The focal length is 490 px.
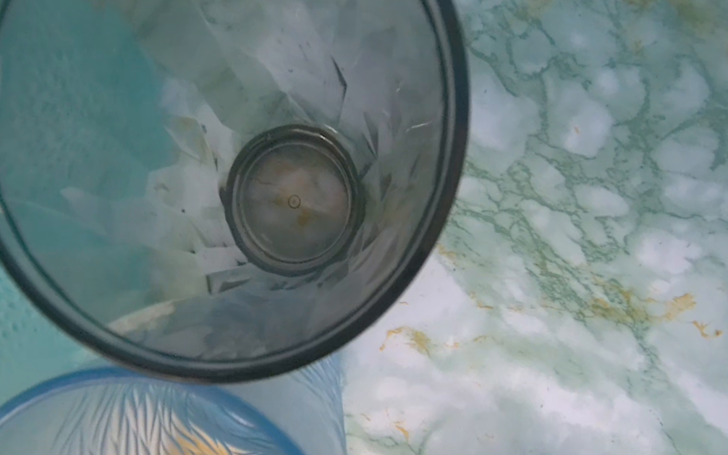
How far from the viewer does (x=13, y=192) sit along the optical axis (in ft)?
0.262

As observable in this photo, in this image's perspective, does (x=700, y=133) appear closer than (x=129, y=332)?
No

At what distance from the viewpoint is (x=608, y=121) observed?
0.223m

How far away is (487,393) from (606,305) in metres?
0.064

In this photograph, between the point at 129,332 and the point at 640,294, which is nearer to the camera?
the point at 129,332

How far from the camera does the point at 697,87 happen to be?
22.3cm

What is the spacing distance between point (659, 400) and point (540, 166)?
0.379ft

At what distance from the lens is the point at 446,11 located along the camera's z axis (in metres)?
0.081

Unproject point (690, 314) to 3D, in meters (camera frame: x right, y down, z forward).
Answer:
(0.145, 0.038, 0.225)

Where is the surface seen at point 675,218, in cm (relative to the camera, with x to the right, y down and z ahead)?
(13.5, -0.2, 22.4)

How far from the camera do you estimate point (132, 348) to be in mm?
78

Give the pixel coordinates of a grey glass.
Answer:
(206, 121)

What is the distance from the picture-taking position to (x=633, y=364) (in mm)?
225

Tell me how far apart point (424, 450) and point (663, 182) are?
0.502 feet

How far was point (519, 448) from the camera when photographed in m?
0.225

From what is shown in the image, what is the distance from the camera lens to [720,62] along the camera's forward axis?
22.3cm

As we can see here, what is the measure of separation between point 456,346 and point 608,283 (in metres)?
0.071

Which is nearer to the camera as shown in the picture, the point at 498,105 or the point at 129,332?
the point at 129,332
